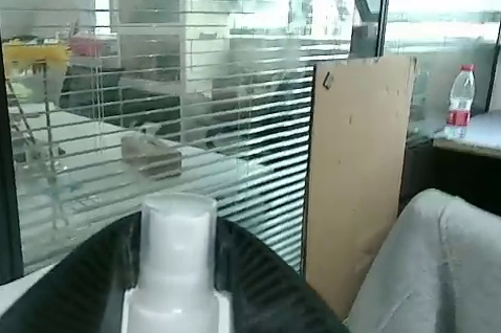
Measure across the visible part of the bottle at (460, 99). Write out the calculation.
Actual span ~ 20.2 cm
Edge pixels: (455, 137), (466, 64)
Span in pixels = sqrt((466 - 455)**2 + (137 - 64)**2) = 74 px
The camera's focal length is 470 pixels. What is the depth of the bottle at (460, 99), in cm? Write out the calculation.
Depth = focal length * actual span / span in pixels = 470 * 20.2 / 74 = 128.3 cm
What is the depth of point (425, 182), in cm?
128.6
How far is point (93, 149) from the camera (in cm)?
68.7
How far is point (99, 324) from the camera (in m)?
0.091
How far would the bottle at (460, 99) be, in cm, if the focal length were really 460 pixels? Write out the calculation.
Depth = focal length * actual span / span in pixels = 460 * 20.2 / 74 = 125.6 cm
